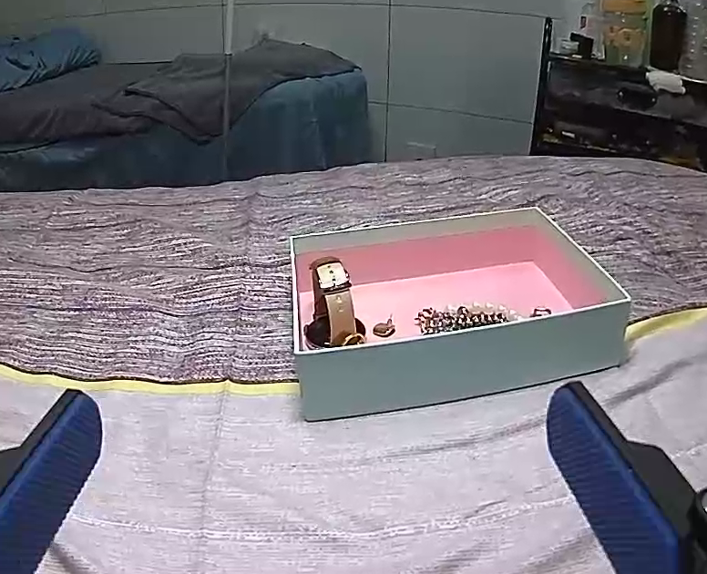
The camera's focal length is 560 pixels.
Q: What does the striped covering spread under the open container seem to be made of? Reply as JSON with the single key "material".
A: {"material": "woven fabric"}
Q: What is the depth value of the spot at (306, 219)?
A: 0.548 m
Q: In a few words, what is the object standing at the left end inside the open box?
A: A wristwatch
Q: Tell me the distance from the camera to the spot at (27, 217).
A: 0.576 m
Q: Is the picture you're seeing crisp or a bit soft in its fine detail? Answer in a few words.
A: A bit soft
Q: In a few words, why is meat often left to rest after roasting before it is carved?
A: To keep its juices in
